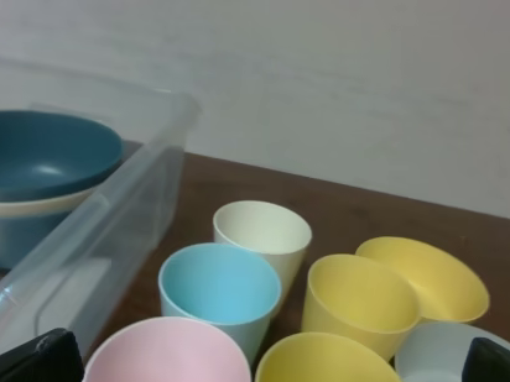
Between the pink cup @ (x=166, y=381) and the container @ (x=64, y=272), which object is the closer one to the gripper's fingertips?
Answer:
The container.
Which is closer to the gripper's fingertips, the yellow bowl @ (x=449, y=288) or the yellow cup @ (x=362, y=301)?
Answer:
The yellow cup.
